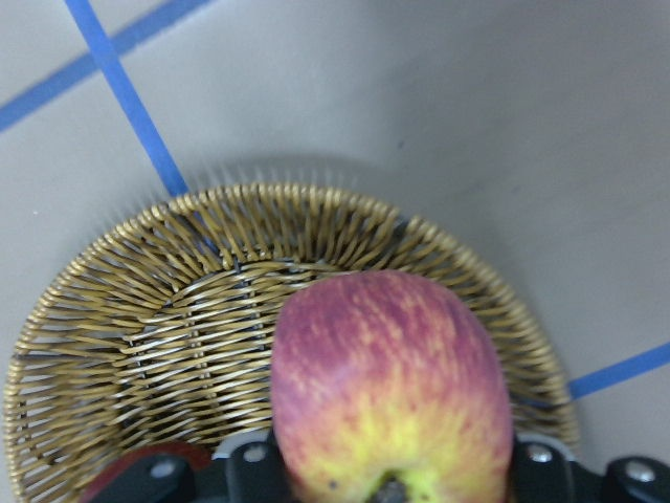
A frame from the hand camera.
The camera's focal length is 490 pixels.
- What's the depth to the surface at (333, 226) in inches?
- ~7.9 inches
- Can you measure the surface at (110, 121) to the surface at (594, 451) in inches?
- ~11.3 inches
- How far does the camera sit from the surface at (641, 316) in inches?
- ~9.1 inches
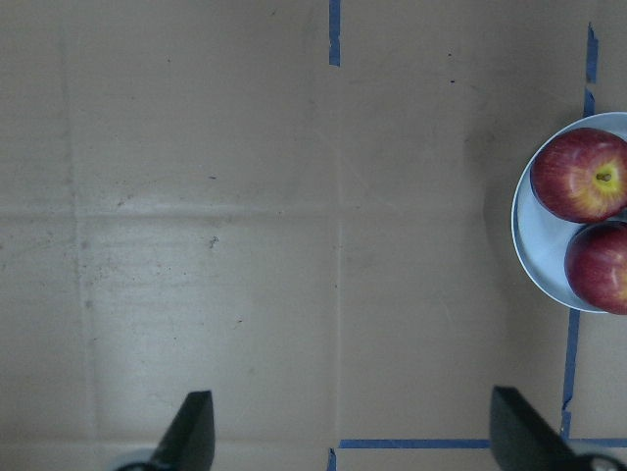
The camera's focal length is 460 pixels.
- What's the depth to the surface at (170, 399) in inches?
- ~18.0 inches
- Can you measure the surface at (170, 399) to the surface at (102, 361) in inches?
- ~3.1 inches
- How far does the camera sit from the surface at (473, 45) in inches?
- ~16.1 inches
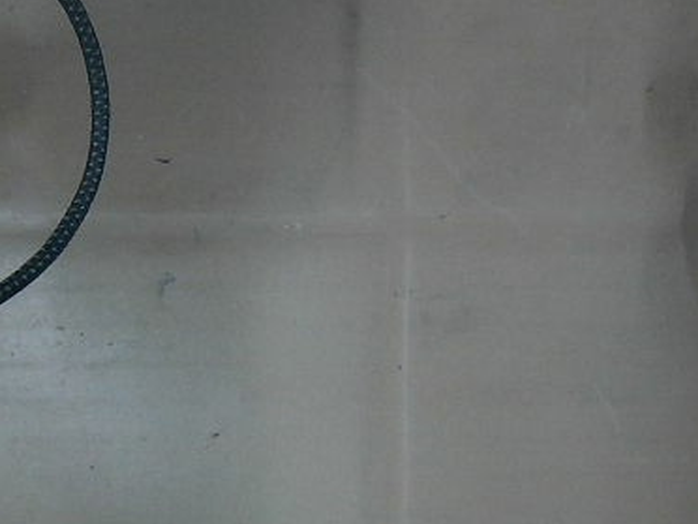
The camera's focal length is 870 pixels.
- What's the depth to the surface at (252, 277) in inches?
- ~17.2 inches
- Can you measure the surface at (560, 184) to the surface at (667, 138) in inches?
- ~2.2 inches
- How far does the camera sit from the surface at (179, 374) in inches?
- ~17.4 inches
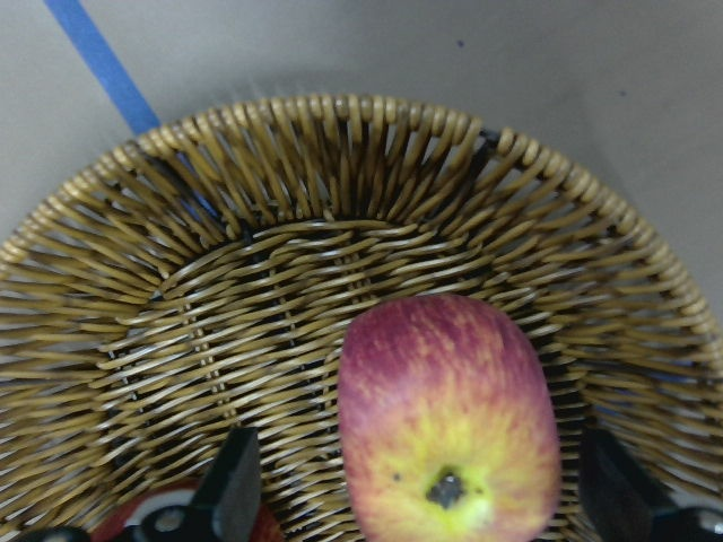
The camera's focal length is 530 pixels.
- What's the depth to the surface at (626, 302) in inches?
- ~6.4 inches
- Can you measure the surface at (116, 220) to the surface at (626, 302) in inches?
- ~6.2 inches
- How far does the camera sit from the surface at (116, 220) in inches?
- ~6.2 inches
